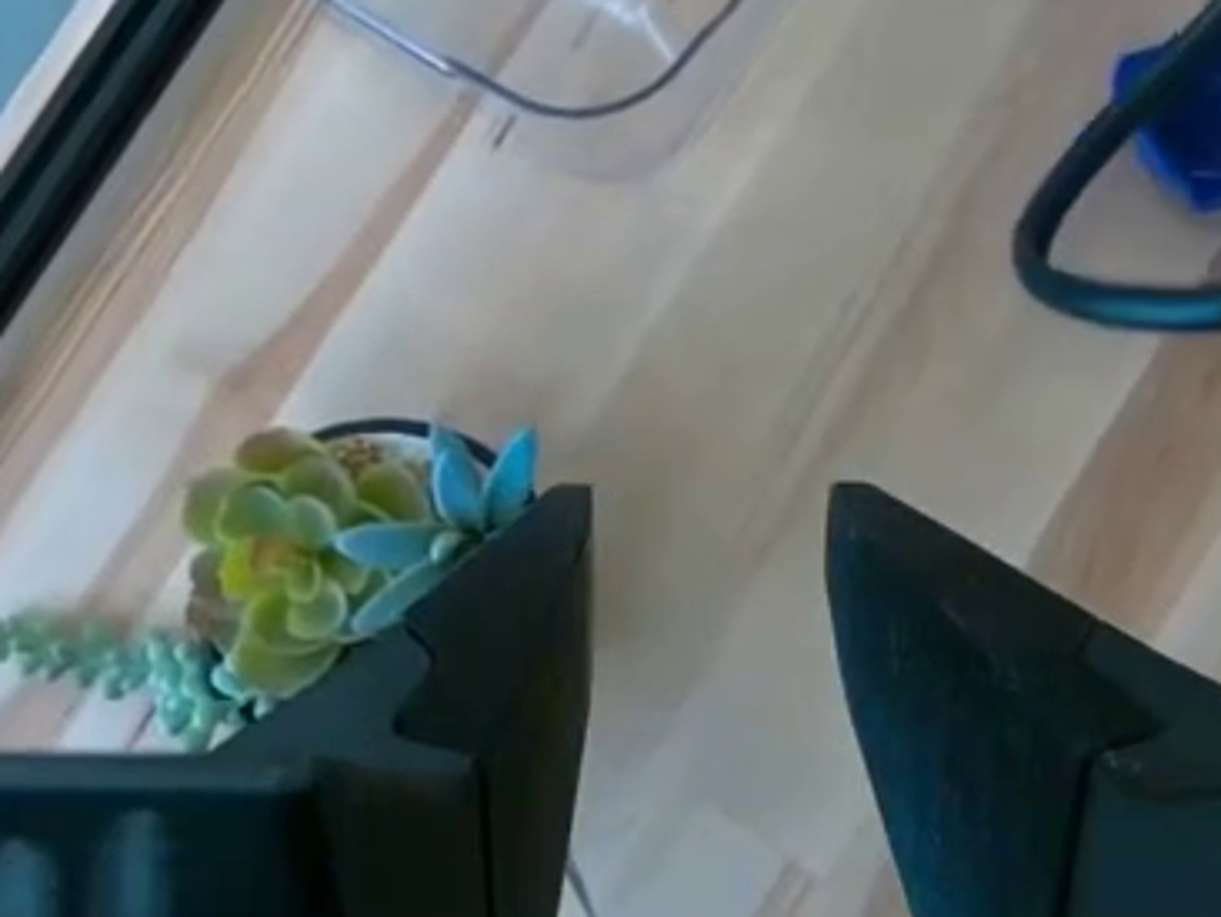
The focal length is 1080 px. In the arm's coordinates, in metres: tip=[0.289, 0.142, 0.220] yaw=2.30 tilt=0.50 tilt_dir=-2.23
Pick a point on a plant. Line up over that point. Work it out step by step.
Plant: at (325, 541)
Where the gripper would land: (734, 518)
Offset right in the image ≈ -0.100 m
Offset up in the image ≈ -0.005 m
Image right, in the arm's axes = (cos(yaw), sin(yaw)) = (cos(2.30), sin(2.30)) = (-0.666, 0.746)
Image up, in the arm's axes = (-sin(yaw), cos(yaw)) = (-0.746, -0.666)
Move = offset right * image right + offset up * image up = -0.100 * (-0.666, 0.746) + (-0.005) * (-0.746, -0.666) = (0.070, -0.071) m
Goal = tip + move = (0.289, 0.142) + (0.070, -0.071) = (0.359, 0.071) m
Distance to move = sqrt(0.070^2 + (-0.071)^2) = 0.100 m
Lined up to begin with (within 0.02 m)? 0.100 >= 0.02, so no
